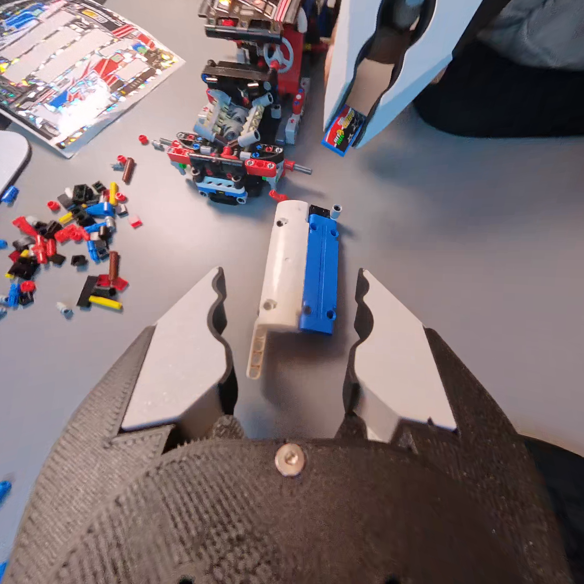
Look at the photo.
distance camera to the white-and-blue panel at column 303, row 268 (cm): 16.4
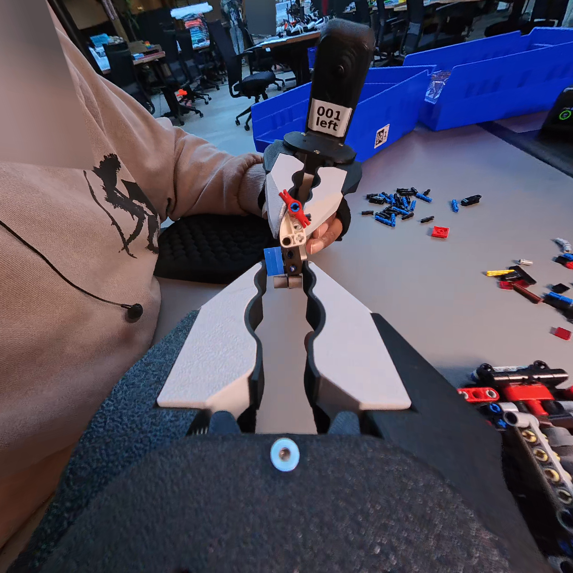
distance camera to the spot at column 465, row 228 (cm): 29.1
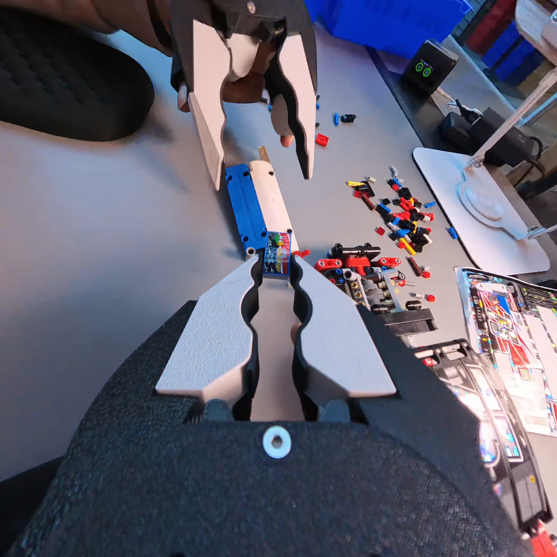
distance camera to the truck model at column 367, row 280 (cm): 19.0
